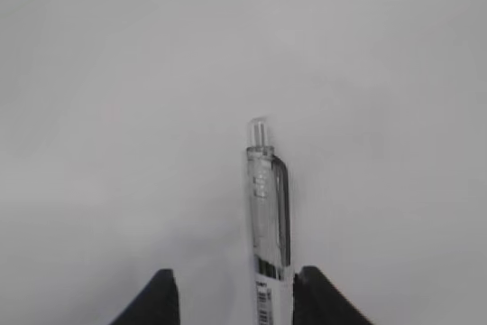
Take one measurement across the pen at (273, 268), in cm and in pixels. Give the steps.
True span ≈ 1.5 cm
Edges: (255, 270), (291, 268)
Apparent span = √((291 - 255)² + (270 - 268)²) = 36 px
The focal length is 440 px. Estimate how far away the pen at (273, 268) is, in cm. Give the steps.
Depth = focal length · true span / apparent span = 440 · 1.5 / 36 = 18.3 cm
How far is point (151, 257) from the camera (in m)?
0.18
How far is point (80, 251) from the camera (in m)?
0.18
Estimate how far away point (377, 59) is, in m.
0.18
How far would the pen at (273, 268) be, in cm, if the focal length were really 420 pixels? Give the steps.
Depth = focal length · true span / apparent span = 420 · 1.5 / 36 = 17.5 cm
